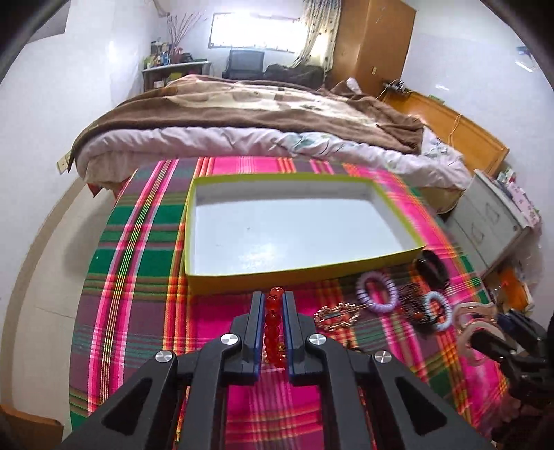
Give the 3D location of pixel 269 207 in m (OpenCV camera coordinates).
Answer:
(-0.006, -0.045, 0.275)

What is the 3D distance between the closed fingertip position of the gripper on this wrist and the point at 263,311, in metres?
0.03

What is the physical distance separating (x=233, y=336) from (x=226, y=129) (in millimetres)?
645

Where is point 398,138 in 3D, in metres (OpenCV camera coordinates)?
(0.674, -0.566, 0.919)

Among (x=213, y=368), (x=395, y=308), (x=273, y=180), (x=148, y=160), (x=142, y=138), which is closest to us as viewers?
(x=213, y=368)

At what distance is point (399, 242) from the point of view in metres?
0.27

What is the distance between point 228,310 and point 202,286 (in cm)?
3.2

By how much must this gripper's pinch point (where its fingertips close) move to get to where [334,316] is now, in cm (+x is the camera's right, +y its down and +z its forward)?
(5.7, 3.5, 5.6)

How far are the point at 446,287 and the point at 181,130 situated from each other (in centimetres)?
73.6

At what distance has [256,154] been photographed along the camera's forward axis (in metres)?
0.59

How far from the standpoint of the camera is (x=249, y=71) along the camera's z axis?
6.337ft

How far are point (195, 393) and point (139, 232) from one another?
0.744 feet

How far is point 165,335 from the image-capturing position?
0.15 m

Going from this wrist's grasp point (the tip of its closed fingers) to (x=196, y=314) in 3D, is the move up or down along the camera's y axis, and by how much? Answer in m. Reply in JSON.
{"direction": "down", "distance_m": 0.028}

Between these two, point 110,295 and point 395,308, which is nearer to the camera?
point 110,295

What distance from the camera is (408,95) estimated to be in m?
1.35

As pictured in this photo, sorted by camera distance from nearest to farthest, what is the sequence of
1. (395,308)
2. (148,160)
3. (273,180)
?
(395,308), (273,180), (148,160)

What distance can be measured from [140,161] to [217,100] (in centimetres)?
47.8

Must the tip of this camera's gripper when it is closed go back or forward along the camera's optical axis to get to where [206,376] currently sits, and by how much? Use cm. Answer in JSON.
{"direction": "back", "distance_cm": 7.2}

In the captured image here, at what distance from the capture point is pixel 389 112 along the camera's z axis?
119.8cm

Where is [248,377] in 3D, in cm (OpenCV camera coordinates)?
(-1.0, 5.0, 6.7)

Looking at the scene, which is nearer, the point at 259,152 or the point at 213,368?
the point at 213,368

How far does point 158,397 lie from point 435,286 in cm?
30.5

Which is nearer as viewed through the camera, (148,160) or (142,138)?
(142,138)

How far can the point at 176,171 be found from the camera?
1.024ft

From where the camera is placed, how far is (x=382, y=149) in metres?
0.73

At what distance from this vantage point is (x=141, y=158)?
20.77 inches
